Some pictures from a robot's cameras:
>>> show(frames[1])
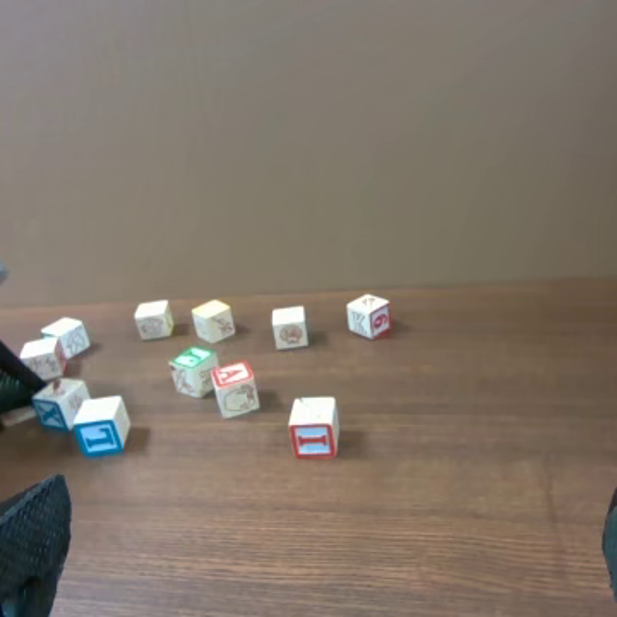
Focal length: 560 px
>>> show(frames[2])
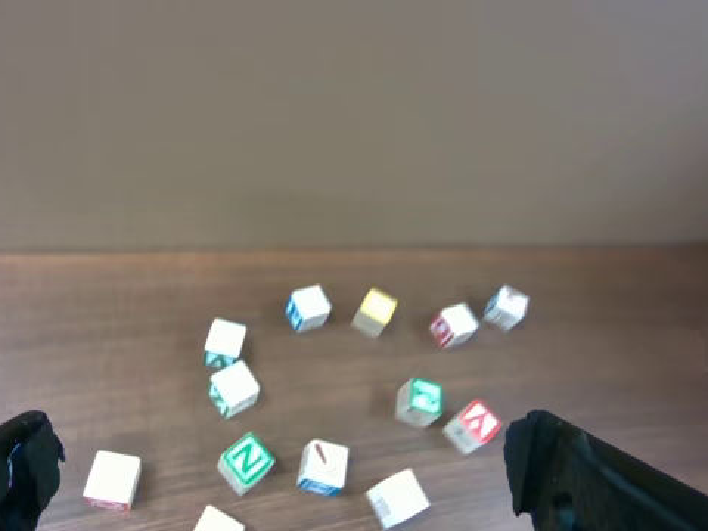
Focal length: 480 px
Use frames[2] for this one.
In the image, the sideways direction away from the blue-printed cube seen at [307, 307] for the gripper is left.
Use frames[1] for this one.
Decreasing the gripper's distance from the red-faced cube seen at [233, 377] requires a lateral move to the left.
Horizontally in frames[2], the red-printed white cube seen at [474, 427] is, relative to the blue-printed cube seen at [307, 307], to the right.
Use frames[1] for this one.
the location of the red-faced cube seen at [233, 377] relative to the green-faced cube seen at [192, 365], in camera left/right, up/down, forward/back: 39 millimeters to the right, 7 millimeters down and 25 millimeters back
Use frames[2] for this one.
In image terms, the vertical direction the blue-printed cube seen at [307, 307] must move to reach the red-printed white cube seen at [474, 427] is down.
